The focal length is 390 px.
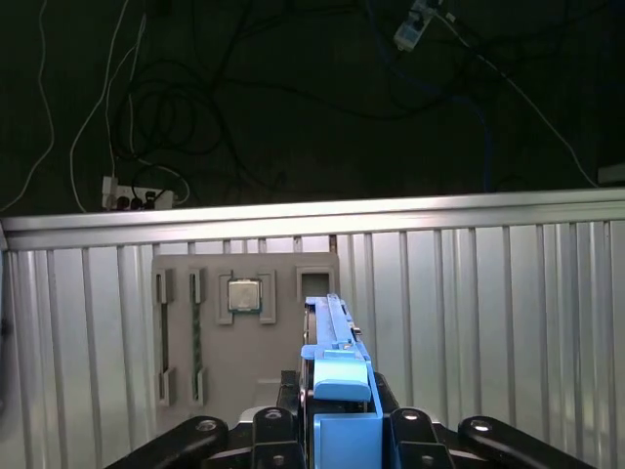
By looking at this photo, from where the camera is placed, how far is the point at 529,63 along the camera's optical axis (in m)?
1.271

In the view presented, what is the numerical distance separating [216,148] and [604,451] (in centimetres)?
117.3

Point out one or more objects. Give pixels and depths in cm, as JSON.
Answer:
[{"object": "processor chip", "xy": [242, 295], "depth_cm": 41.6}, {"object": "ribbed metal table", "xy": [468, 322], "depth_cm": 44.4}, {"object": "grey tray", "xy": [244, 354], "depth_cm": 42.9}]

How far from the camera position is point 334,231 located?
0.438m

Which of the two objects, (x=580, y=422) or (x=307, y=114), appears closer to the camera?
(x=580, y=422)

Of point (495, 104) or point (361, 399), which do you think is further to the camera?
point (495, 104)

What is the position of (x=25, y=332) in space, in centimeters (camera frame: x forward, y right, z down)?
(43.2, -32.5, 10.5)

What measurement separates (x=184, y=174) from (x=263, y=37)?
0.512 meters

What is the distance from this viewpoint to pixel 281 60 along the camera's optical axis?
1.248 metres

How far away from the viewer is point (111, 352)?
43.5 cm

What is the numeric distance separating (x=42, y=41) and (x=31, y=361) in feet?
4.171

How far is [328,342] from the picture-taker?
16.1 cm

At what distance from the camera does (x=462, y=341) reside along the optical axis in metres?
0.444

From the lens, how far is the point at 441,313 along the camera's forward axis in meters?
0.443

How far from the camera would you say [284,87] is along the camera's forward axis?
1251mm

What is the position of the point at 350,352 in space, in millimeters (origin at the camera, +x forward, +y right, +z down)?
(142, 14, 41)

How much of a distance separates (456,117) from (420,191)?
274 mm

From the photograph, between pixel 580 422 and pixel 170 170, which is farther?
pixel 170 170
